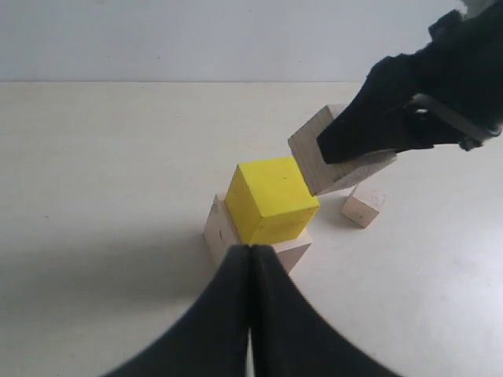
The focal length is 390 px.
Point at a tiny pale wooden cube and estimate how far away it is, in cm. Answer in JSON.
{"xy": [364, 204], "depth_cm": 50.5}
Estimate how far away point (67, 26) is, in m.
0.501
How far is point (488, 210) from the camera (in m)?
0.619
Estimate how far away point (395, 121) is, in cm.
21.6
